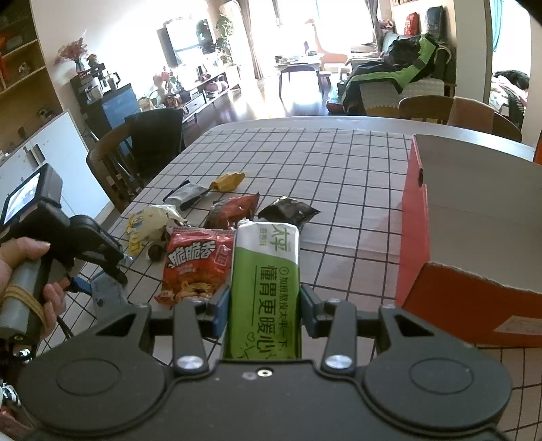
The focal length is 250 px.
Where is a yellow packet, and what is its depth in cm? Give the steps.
Location: (226, 183)
Edges: (211, 183), (241, 181)
Span in pixels = √((241 - 211)² + (183 - 181)²) = 30 px
Real span ≈ 5.2 cm
Distance = focal length · real span / span in pixels = 250 · 5.2 / 30 = 43.3 cm
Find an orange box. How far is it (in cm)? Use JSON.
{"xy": [471, 261], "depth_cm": 23.6}
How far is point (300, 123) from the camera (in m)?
0.588
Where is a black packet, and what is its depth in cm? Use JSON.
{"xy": [288, 210], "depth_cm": 32.5}
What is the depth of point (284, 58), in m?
2.998
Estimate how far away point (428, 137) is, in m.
0.255
